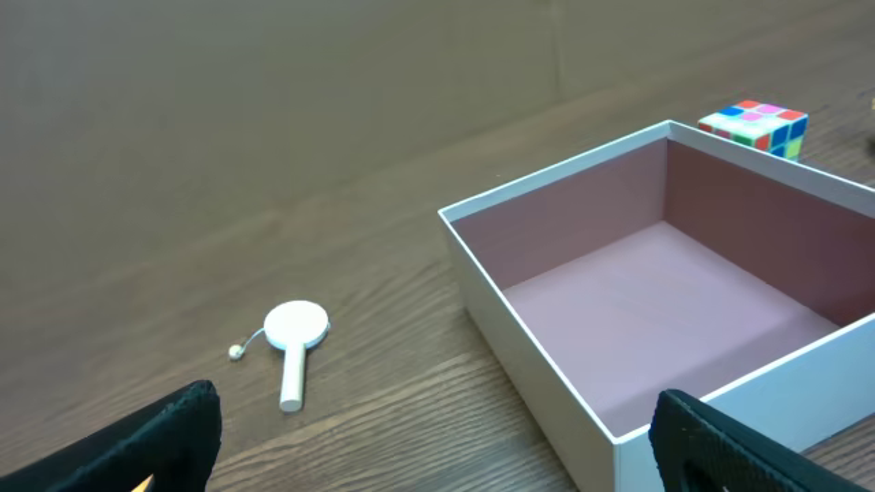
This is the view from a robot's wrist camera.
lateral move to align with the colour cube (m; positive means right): +0.26
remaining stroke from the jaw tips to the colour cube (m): 0.30
